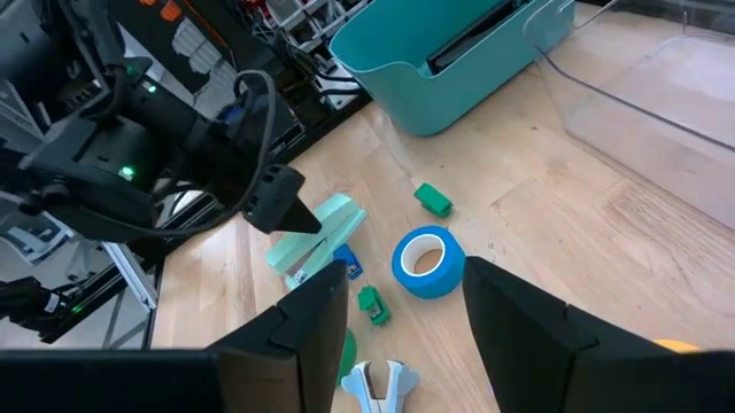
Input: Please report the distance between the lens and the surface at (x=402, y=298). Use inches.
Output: 14 in.
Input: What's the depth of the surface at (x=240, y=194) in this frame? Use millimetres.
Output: 334 mm.
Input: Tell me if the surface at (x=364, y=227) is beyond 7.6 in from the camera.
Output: Yes.
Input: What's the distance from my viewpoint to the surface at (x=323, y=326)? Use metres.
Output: 0.07 m.
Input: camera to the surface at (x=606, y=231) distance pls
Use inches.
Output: 11 in.
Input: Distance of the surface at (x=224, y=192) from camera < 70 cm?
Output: Yes.
